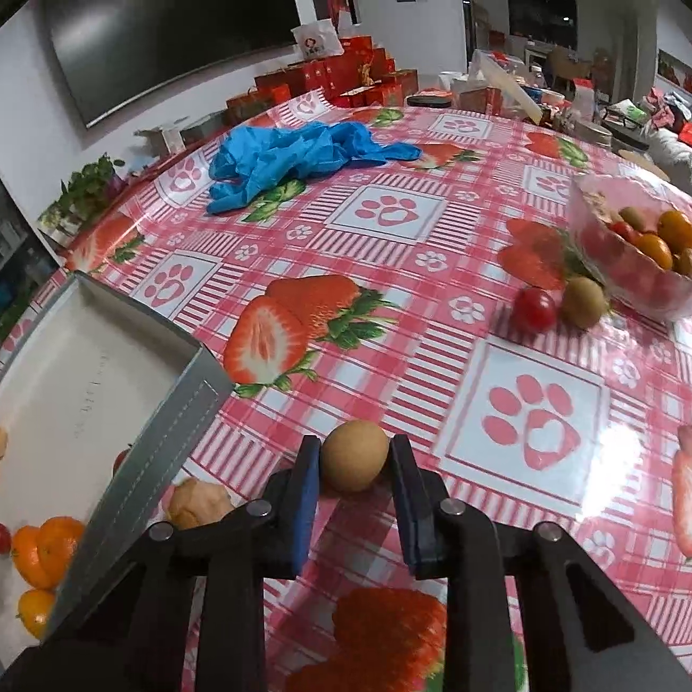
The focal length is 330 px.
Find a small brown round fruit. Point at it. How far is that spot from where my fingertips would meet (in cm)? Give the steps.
Where the fingertips would meet: pixel (355, 454), depth ~ 12.9 cm
Small brown round fruit: pixel (355, 455), depth ~ 10.9 cm
Forward = object depth - fingertip depth = 10.9 - 12.9 = -2.0 cm
Right of the fingertips ~ 0.0 cm
Down from the fingertips ~ -0.5 cm
Distance = sqrt(forward**2 + right**2 + down**2) = sqrt((-2.0)**2 + 0.0**2 + (-0.5)**2) = 2.1 cm
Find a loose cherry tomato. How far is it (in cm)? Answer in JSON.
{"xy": [536, 309], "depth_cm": 13.9}
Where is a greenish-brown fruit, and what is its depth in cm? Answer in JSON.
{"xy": [584, 301], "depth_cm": 13.4}
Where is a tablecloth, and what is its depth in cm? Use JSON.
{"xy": [394, 330], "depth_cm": 16.2}
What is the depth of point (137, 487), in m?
0.11
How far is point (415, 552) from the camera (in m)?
0.07
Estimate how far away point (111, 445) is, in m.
0.14
